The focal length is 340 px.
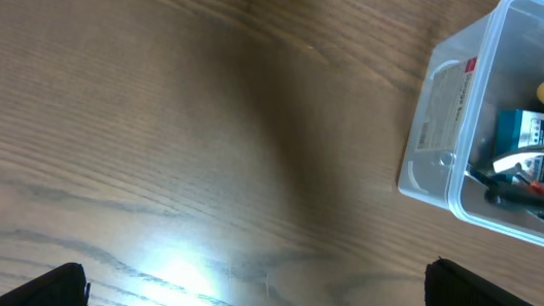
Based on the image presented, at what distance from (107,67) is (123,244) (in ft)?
0.54

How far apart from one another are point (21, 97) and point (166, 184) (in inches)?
5.86

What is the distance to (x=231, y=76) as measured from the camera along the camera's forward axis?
0.32 metres

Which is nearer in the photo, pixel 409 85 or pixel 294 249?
pixel 294 249

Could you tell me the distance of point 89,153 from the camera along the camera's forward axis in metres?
0.30

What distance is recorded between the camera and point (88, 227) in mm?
297

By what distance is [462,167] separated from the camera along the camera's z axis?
0.835 ft

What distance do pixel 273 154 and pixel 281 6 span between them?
14.6cm

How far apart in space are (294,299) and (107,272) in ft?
0.59

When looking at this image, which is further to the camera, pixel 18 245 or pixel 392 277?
pixel 392 277

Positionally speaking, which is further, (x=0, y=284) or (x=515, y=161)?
(x=515, y=161)

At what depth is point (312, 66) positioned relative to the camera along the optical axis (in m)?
0.34

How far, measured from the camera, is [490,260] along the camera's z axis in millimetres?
373

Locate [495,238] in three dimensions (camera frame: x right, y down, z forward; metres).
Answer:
(0.247, 0.095, 0.374)

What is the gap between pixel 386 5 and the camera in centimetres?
35.4

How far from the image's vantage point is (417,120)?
13.59 inches

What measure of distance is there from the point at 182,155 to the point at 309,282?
0.585 feet

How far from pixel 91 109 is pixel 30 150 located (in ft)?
0.21

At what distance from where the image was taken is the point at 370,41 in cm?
35.0

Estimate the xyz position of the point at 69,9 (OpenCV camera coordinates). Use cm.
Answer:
(-18.4, -13.0, 29.7)

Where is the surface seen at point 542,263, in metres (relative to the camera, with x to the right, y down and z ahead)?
(0.308, 0.126, 0.384)
